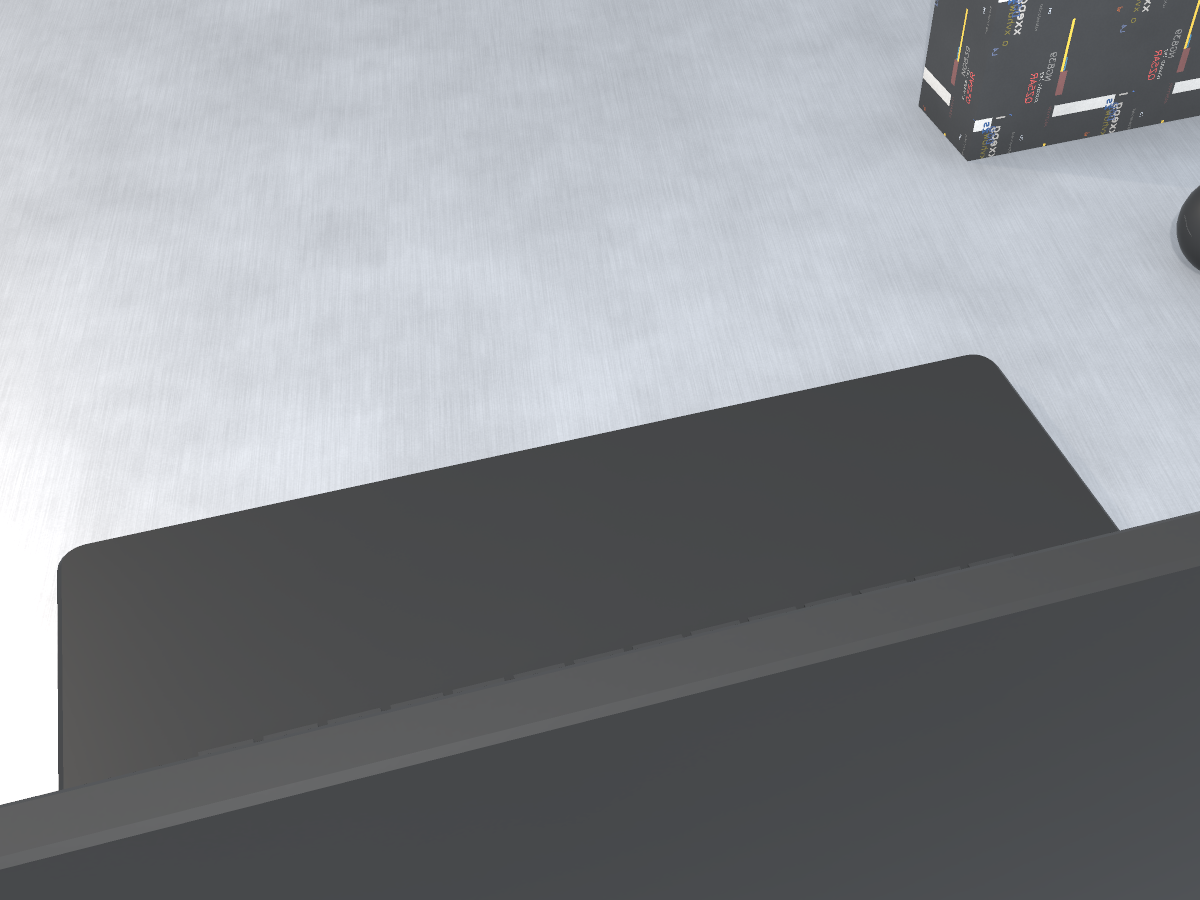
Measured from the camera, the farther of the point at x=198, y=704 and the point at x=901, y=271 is the point at x=901, y=271.
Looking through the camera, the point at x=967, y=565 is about 44.8cm away.
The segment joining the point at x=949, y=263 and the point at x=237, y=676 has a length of 33.7cm.
